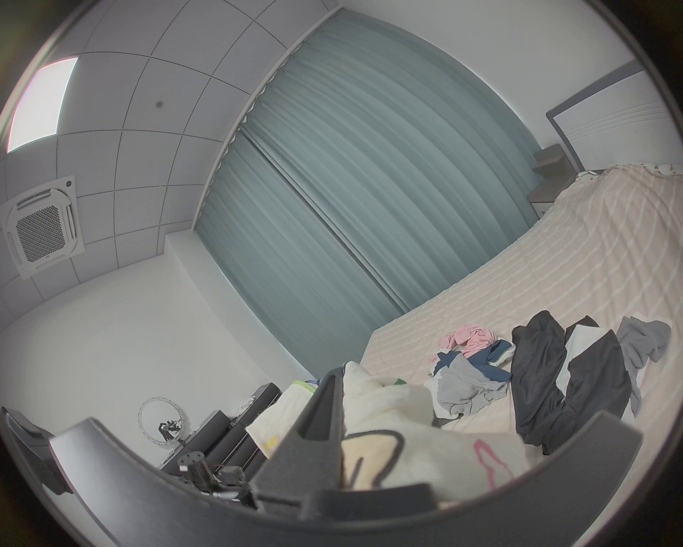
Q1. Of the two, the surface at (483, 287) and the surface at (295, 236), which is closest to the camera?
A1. the surface at (483, 287)

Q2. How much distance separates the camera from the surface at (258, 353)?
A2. 201cm

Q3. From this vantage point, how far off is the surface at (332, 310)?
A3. 183cm

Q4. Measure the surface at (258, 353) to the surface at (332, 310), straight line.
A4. 111cm

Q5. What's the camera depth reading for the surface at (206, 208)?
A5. 205cm

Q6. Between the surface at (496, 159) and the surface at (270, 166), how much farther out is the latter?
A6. 63cm

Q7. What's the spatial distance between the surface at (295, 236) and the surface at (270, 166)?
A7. 73cm

